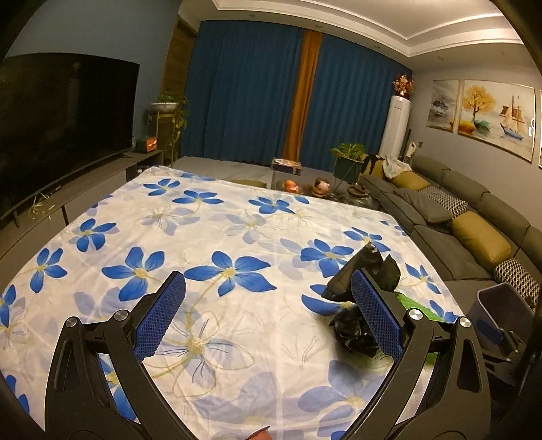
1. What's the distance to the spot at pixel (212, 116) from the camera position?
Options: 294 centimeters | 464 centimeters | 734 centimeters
294 centimeters
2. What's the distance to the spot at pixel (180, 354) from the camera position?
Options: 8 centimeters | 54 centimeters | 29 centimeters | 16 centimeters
16 centimeters
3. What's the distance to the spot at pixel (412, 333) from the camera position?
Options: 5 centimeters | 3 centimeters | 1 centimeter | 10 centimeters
5 centimeters
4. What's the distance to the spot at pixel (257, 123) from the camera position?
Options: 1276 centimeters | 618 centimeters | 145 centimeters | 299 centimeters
299 centimeters
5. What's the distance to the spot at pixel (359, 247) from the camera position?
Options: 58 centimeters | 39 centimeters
39 centimeters
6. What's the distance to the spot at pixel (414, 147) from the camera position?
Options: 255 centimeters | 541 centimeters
255 centimeters
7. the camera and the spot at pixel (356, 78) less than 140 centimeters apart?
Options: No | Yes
No
